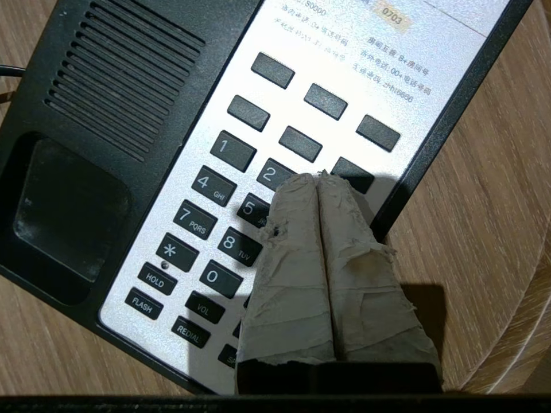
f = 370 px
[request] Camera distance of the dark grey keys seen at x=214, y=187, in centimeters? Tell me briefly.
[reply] The dark grey keys seen at x=214, y=187 appears at a camera distance of 13.8 cm.
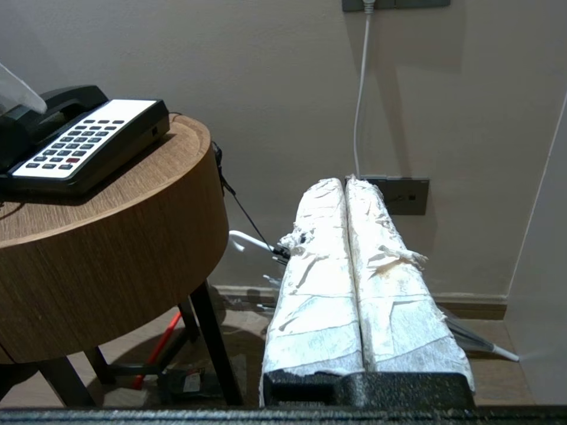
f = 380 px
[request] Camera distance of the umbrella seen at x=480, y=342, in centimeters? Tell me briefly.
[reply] The umbrella seen at x=480, y=342 appears at a camera distance of 85.5 cm.
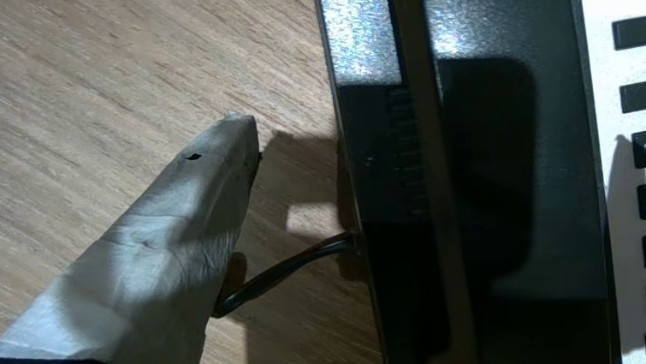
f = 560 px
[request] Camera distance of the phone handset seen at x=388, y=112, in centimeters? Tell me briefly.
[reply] The phone handset seen at x=388, y=112 appears at a camera distance of 13.9 cm.
